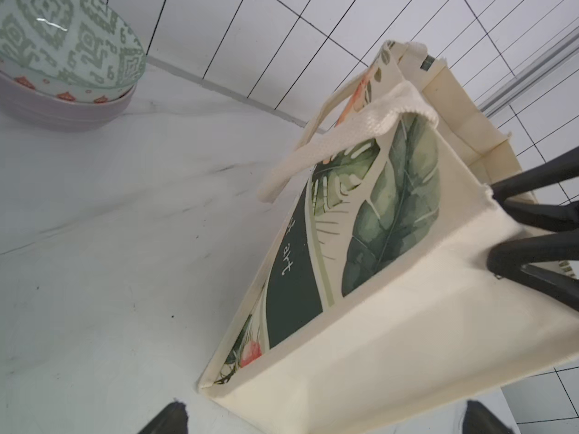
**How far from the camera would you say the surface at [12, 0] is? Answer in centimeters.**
27.8 cm.

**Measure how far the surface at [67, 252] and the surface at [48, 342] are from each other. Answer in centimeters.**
About 6.6 cm, straight-line.

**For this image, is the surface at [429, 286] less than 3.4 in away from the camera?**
No

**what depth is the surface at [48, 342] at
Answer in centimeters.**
Maybe 22.5 cm.

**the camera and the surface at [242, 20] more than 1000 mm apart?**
No

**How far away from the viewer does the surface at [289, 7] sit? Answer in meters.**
I'd say 0.446 m.

